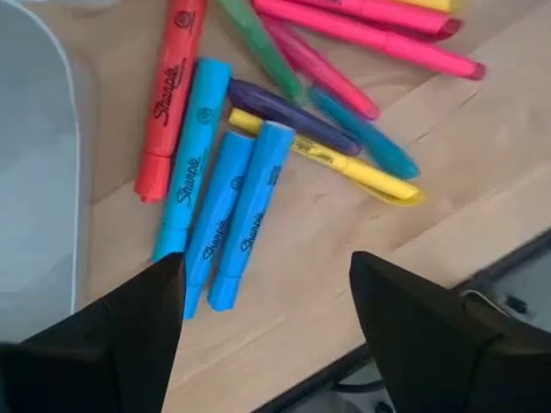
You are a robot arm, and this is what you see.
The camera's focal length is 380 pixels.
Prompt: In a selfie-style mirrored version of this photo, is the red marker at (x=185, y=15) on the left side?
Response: No.

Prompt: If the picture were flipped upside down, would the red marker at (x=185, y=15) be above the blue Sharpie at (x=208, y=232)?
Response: No.

